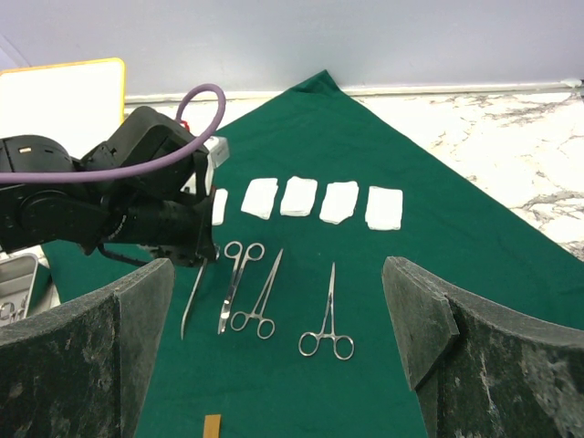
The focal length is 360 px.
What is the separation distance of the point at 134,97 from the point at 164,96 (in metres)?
0.082

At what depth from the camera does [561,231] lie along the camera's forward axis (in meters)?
0.452

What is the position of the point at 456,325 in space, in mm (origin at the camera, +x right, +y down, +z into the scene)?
(39, 25, 86)

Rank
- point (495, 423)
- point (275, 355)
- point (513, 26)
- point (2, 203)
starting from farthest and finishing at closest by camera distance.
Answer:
point (513, 26)
point (275, 355)
point (2, 203)
point (495, 423)

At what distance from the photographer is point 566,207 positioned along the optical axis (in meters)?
0.469

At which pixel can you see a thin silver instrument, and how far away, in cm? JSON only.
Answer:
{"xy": [191, 299], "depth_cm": 49.5}

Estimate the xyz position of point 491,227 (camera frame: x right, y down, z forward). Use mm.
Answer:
(262, 9, 472)

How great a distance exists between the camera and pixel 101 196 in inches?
11.45

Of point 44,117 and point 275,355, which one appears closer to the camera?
point 275,355

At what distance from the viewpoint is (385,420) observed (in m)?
0.376

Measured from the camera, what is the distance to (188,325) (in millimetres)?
478

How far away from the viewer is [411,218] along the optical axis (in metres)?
0.504

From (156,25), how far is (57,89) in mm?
226

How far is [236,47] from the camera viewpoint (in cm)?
67.1

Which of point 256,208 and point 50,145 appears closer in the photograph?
point 50,145

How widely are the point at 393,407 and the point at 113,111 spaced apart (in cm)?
64.1

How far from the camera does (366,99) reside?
0.671 m

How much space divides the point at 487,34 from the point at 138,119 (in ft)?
1.832
